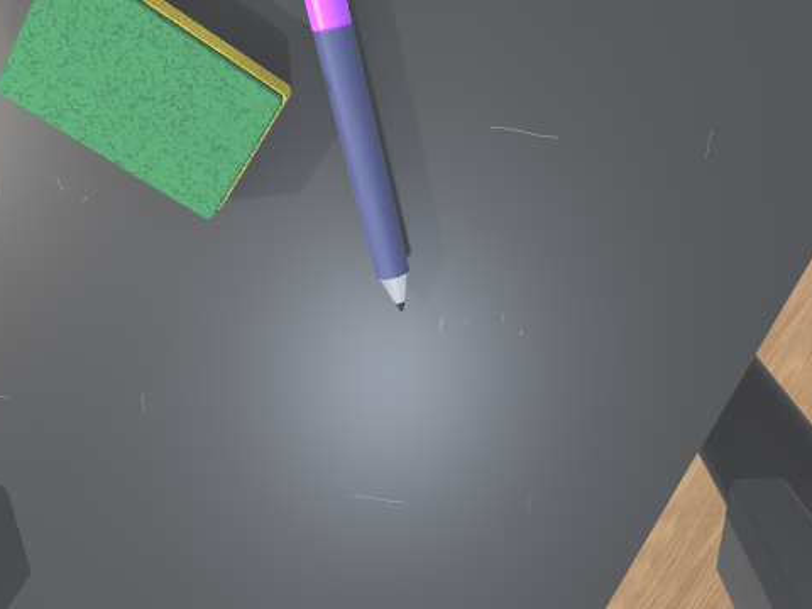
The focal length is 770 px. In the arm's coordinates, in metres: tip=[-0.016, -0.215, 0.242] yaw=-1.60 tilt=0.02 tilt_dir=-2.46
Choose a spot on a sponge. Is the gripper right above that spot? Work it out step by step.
Sponge: pixel (146, 92)
Where the gripper would land: (406, 134)
Gap right in the image ≈ -0.100 m
Gap up in the image ≈ 0.024 m
Image right, in the arm's axes = (cos(yaw), sin(yaw)) = (cos(-1.60), sin(-1.60)) = (-0.029, -1.000)
Image up, in the arm's axes = (-sin(yaw), cos(yaw)) = (1.000, -0.029)
Move = gap right * image right + gap up * image up = -0.100 * (-0.029, -1.000) + 0.024 * (1.000, -0.029) = (0.027, 0.099) m
Goal = tip + move = (-0.016, -0.215) + (0.027, 0.099) = (0.011, -0.116) m
Length of the move = sqrt(0.027^2 + 0.099^2) = 0.103 m
Lined up (within 0.02 m)? 0.103 >= 0.02, so no
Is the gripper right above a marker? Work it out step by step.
Marker: pixel (361, 141)
Where the gripper would land: (406, 134)
Gap right in the image ≈ -0.018 m
Gap up in the image ≈ 0.000 m
Image right, in the arm's axes = (cos(yaw), sin(yaw)) = (cos(-1.60), sin(-1.60)) = (-0.029, -1.000)
Image up, in the arm's axes = (-sin(yaw), cos(yaw)) = (1.000, -0.029)
Move = gap right * image right + gap up * image up = -0.018 * (-0.029, -1.000) + 0.000 * (1.000, -0.029) = (0.001, 0.018) m
Goal = tip + move = (-0.016, -0.215) + (0.001, 0.018) = (-0.015, -0.197) m
Length of the move = sqrt(0.001^2 + 0.018^2) = 0.018 m
Lined up (within 0.02 m)? 0.018 < 0.02, so yes
